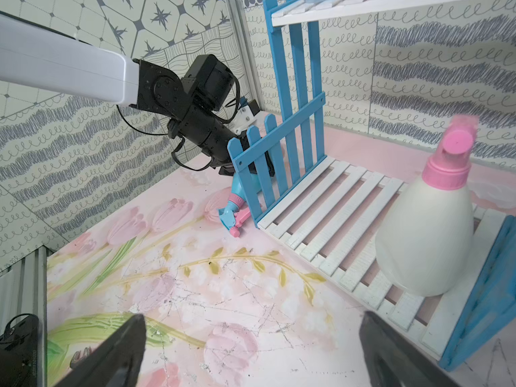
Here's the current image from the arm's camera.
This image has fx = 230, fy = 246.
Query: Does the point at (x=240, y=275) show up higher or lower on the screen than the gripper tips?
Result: higher
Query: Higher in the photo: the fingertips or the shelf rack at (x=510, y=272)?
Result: the shelf rack at (x=510, y=272)
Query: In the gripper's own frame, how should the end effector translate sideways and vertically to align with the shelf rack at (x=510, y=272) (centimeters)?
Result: right by 17.2, down by 2.1
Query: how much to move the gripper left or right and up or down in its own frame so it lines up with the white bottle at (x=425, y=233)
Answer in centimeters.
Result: right by 16.2, down by 3.5
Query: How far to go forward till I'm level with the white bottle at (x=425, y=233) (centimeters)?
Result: 11.3
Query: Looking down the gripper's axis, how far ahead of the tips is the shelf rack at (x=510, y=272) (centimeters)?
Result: 5.2
